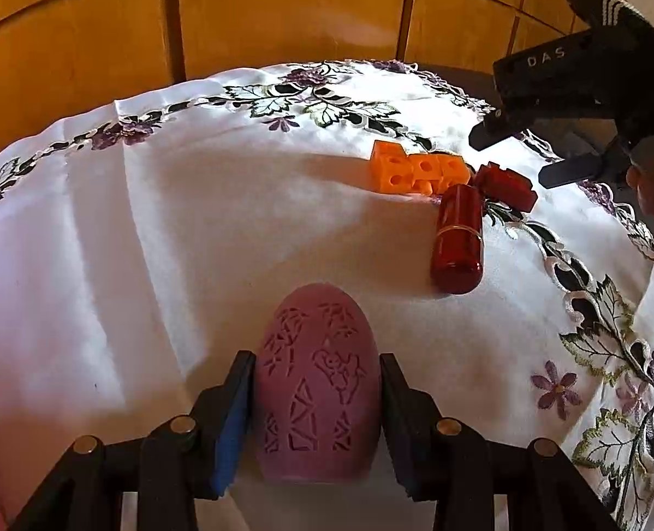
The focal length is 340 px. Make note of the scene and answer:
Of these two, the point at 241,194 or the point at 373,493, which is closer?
the point at 373,493

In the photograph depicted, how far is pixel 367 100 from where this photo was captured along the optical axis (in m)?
0.312

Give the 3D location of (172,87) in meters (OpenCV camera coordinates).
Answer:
(-0.176, -0.209, 0.320)

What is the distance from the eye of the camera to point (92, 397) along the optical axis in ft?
0.325

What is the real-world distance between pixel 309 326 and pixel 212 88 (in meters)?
0.316

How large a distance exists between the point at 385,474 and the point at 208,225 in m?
0.144

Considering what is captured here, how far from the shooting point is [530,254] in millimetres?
180

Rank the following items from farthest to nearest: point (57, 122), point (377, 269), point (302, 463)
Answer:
point (57, 122), point (377, 269), point (302, 463)

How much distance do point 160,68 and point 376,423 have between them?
0.459 metres

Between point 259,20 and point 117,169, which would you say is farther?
point 259,20

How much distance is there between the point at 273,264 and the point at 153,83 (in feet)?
1.220

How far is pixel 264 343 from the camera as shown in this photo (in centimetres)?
10.8

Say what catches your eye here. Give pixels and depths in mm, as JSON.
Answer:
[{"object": "red cylinder", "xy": [457, 238], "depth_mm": 150}, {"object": "white embroidered cloth", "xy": [153, 248], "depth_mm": 154}]

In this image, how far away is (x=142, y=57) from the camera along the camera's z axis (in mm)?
318

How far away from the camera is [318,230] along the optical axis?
176 mm

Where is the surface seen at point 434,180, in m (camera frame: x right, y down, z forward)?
(0.067, -0.053, 0.196)

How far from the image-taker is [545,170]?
0.215 meters

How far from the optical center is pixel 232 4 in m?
0.329
